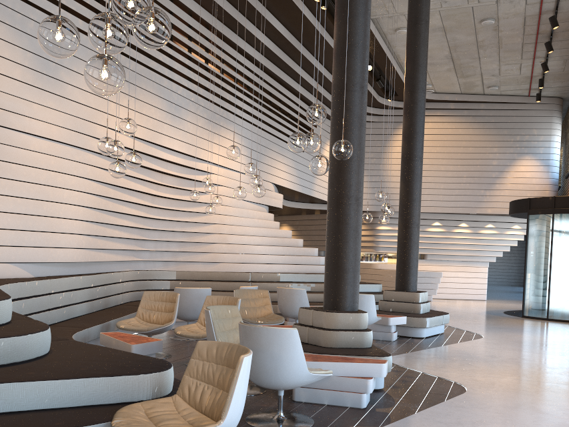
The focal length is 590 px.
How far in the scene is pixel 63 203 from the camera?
7320mm

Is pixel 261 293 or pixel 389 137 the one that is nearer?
pixel 261 293

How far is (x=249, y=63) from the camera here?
40.7 ft

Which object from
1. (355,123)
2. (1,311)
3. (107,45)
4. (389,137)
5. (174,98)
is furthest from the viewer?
(389,137)

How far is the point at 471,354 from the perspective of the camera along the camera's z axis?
26.0 ft

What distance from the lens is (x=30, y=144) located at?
262 inches

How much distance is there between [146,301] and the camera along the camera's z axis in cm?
722

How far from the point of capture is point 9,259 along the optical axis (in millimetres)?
6282

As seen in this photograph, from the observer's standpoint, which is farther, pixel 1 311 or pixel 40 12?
pixel 40 12

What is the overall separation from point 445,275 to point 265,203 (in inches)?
345

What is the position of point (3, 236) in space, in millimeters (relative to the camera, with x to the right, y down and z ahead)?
(-3007, 245, 6217)

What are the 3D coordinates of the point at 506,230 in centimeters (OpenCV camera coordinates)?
(704, 56, 1890)

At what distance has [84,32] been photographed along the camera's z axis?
7612mm

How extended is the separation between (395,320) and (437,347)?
33.0 inches

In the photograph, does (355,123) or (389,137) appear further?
(389,137)

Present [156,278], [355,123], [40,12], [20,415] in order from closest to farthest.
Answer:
[20,415]
[355,123]
[40,12]
[156,278]

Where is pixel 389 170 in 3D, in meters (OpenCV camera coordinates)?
(3.19, -1.29, 18.30)

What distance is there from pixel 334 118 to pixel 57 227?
11.5 feet

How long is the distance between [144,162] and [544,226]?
9233mm

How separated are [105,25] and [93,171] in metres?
5.53

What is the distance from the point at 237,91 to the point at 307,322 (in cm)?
669

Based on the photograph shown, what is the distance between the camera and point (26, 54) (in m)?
6.63

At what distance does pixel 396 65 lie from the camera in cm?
1517
